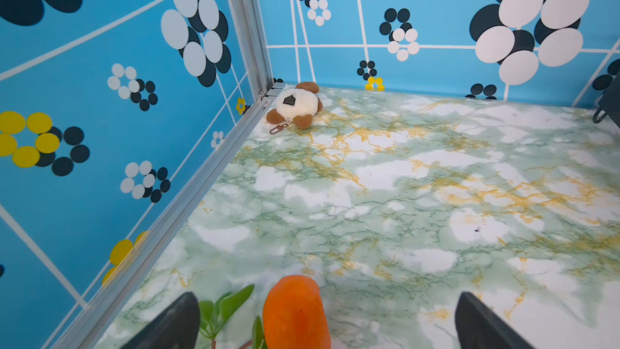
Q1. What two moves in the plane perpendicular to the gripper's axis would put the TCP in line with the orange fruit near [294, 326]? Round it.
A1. 2 centimetres left / 9 centimetres down.

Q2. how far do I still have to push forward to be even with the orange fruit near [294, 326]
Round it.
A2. 5 centimetres.

